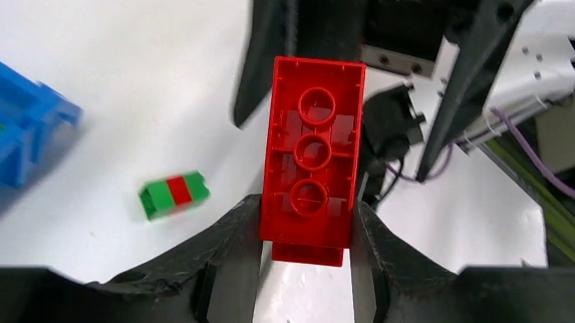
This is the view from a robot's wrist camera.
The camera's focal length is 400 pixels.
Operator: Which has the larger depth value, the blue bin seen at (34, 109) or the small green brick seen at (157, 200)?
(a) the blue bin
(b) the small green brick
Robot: b
